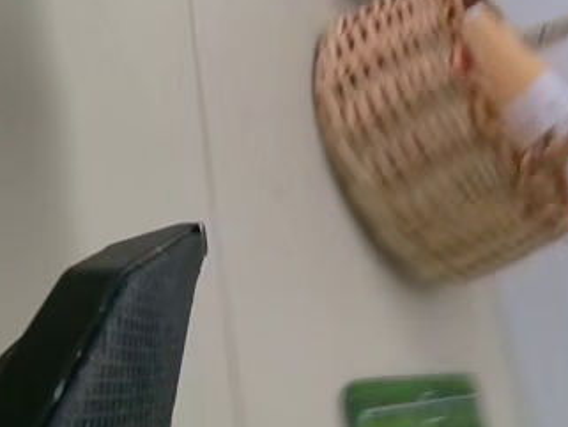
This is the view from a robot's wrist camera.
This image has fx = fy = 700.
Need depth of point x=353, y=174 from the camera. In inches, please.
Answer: 14.5 in
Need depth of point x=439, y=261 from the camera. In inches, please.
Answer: 15.3 in
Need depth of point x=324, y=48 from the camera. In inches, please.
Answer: 15.6 in
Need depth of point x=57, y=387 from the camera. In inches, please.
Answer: 2.5 in
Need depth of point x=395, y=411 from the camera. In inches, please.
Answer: 12.9 in
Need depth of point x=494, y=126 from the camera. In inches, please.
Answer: 13.4 in
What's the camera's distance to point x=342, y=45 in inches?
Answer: 15.2 in
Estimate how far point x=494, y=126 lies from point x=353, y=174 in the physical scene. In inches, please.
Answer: 3.1 in
